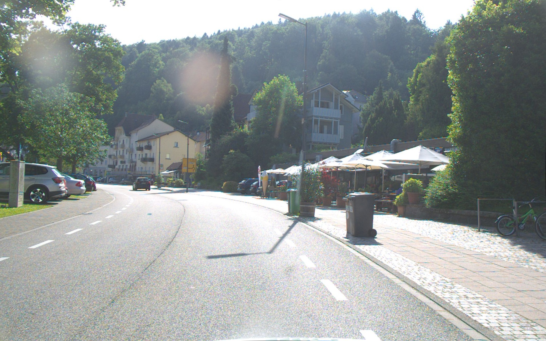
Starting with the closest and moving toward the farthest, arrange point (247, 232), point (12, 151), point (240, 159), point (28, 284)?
1. point (28, 284)
2. point (247, 232)
3. point (240, 159)
4. point (12, 151)

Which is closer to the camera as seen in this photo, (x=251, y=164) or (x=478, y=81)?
(x=478, y=81)

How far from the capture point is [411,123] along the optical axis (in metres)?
52.8

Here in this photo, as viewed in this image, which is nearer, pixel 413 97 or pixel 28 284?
pixel 28 284

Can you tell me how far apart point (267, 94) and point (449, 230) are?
45.7 metres

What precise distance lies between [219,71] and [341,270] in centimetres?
6471

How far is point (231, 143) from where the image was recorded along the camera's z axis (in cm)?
6003

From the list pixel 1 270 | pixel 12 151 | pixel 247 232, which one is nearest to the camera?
pixel 1 270

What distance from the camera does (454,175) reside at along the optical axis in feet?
53.9

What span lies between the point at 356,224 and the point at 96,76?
56334 mm

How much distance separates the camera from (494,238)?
11029 mm

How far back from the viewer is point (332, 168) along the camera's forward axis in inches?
1027

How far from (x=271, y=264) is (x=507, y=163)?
10156mm

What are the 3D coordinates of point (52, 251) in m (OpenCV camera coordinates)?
(-4.27, 1.52, 8.72)

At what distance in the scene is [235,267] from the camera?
7.45 meters

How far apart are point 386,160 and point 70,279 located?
61.0ft

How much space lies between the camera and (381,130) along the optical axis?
55399 millimetres

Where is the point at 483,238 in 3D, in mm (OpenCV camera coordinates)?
(5021, 1641, 11221)

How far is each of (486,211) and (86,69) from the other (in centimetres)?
4818

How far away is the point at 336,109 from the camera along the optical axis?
63.1 meters

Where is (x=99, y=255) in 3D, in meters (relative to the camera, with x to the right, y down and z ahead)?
(-3.26, 1.53, 8.43)

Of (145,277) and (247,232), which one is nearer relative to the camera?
(145,277)

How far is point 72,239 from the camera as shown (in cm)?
1015
